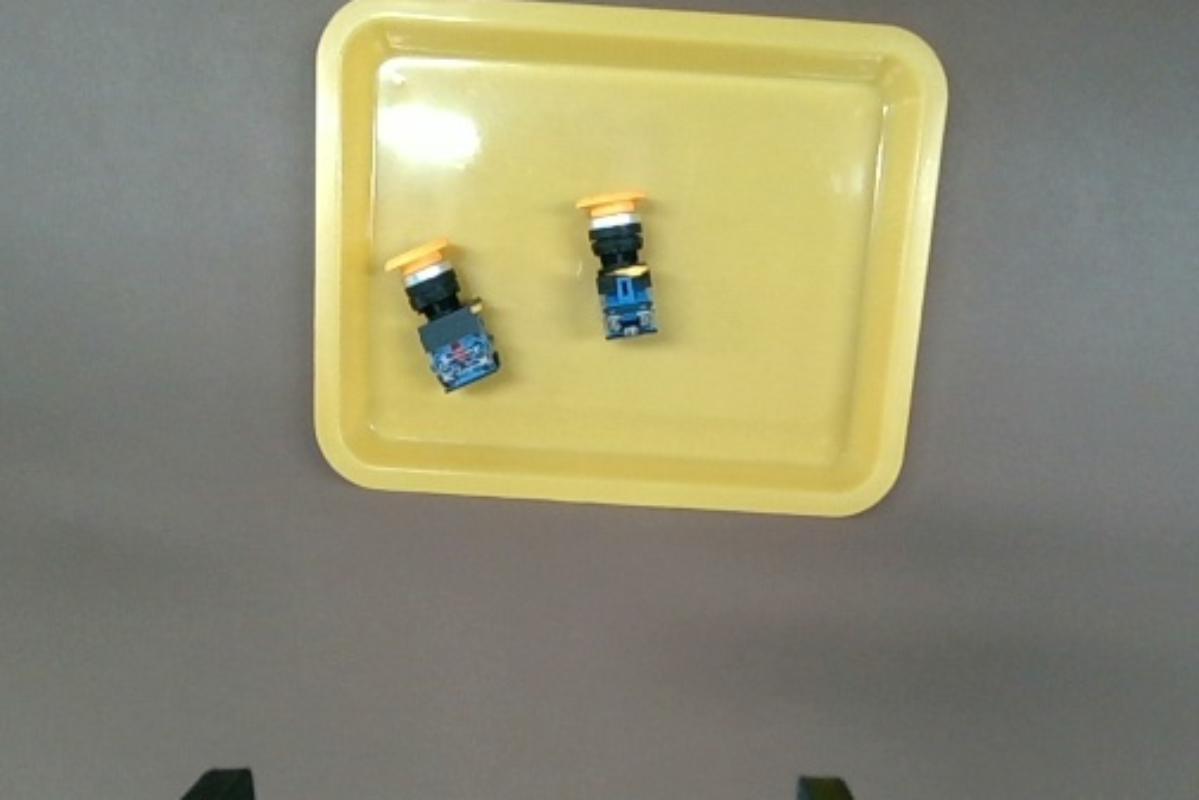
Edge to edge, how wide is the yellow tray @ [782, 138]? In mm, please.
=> 335 millimeters
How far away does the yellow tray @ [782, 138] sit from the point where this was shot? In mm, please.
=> 511 millimeters
